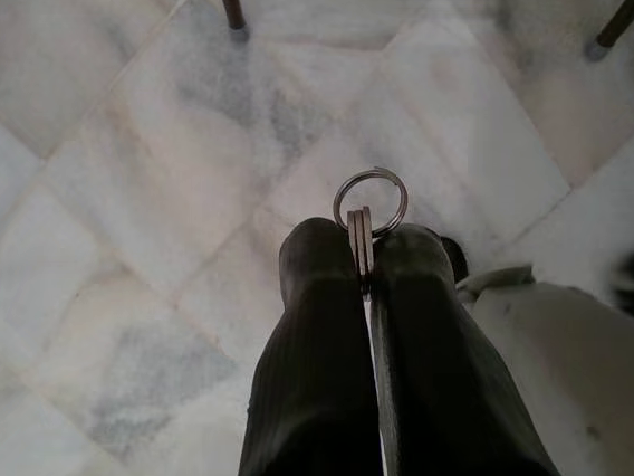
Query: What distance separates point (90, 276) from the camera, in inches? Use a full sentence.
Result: In camera coordinates, point (90, 276) has a depth of 27.8 inches.
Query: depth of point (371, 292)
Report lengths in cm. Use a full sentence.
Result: In camera coordinates, point (371, 292) has a depth of 8.5 centimeters.
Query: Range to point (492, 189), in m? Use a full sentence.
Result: Measured from the camera, point (492, 189) is 0.620 meters away.
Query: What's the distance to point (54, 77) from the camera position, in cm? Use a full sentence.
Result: The camera sees point (54, 77) at a depth of 68.8 centimeters.
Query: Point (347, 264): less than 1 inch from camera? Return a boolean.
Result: false
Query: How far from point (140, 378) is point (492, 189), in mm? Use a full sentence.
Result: The distance separating point (492, 189) and point (140, 378) is roughly 601 millimeters.
